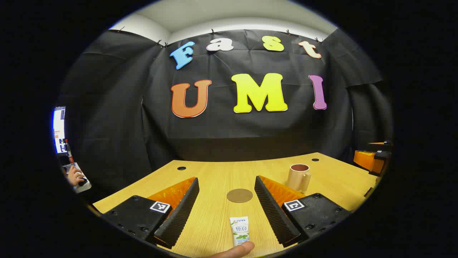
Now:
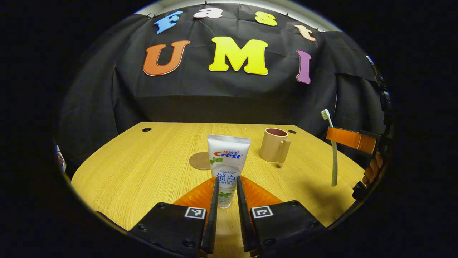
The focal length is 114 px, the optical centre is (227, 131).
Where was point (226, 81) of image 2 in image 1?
[251, 122]
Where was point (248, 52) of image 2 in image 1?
[267, 89]
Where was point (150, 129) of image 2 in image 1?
[185, 168]
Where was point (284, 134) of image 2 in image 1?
[306, 168]
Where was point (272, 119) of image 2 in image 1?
[296, 151]
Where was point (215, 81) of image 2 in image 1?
[241, 123]
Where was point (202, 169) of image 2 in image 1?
[239, 202]
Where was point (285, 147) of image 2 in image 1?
[306, 180]
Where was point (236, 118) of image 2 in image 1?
[263, 154]
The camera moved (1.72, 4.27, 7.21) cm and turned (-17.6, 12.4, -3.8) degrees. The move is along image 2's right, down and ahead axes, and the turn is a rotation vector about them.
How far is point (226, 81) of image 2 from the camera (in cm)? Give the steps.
Same point in image 1: (251, 122)
Lens distortion: too large to triangulate
Depth ≈ 56.4 cm
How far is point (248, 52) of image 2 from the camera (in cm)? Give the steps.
Same point in image 1: (267, 89)
Lens distortion: too large to triangulate
Depth ≈ 50.8 cm
